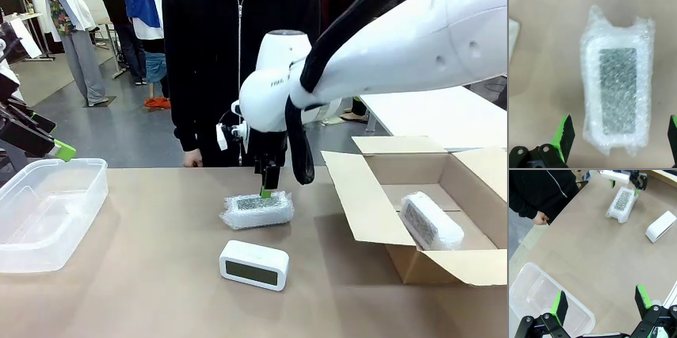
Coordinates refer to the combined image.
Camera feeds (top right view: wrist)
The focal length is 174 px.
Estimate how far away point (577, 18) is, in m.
0.22
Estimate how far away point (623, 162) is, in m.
0.29
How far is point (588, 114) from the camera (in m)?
0.21
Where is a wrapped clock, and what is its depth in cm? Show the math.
Position in the image: (616, 100)
Edge pixels: (582, 78), (650, 82)
Size in the image = sqrt((650 - 582)**2 + (82 - 78)**2) = 68 px
Physical size ~ 7.9 cm
Depth = focal length * physical size / size in the image = 174 * 7.9 / 68 = 20.2 cm
